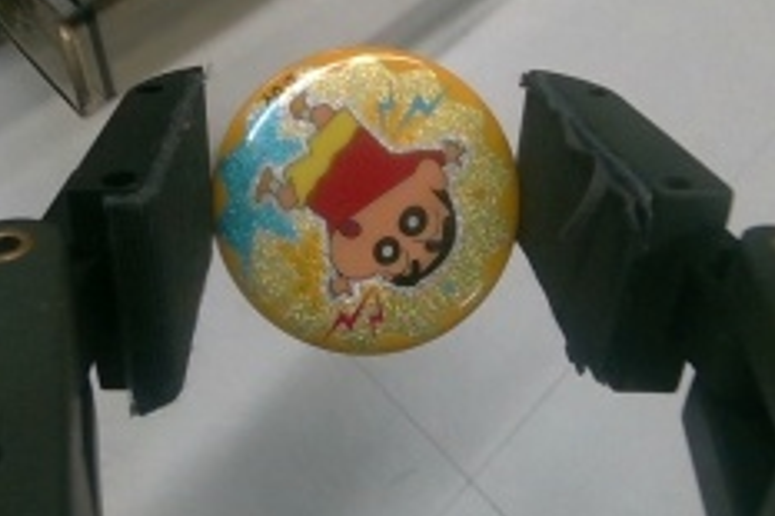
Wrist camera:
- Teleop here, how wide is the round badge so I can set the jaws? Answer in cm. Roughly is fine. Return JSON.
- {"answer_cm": 4}
